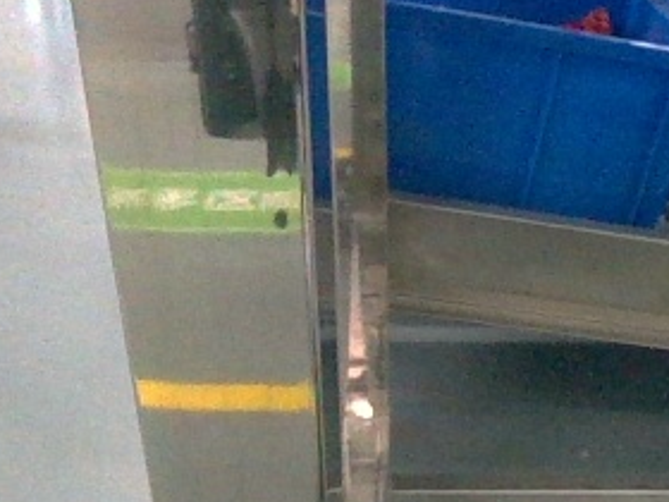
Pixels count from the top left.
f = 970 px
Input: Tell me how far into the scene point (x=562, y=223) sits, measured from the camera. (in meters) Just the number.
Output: 0.808
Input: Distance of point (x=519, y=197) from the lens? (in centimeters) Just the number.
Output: 85.4
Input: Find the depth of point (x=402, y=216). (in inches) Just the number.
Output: 31.9
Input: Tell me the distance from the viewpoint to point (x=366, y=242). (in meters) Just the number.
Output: 0.712
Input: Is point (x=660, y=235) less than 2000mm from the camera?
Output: Yep.
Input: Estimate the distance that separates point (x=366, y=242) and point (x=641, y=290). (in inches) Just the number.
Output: 10.8
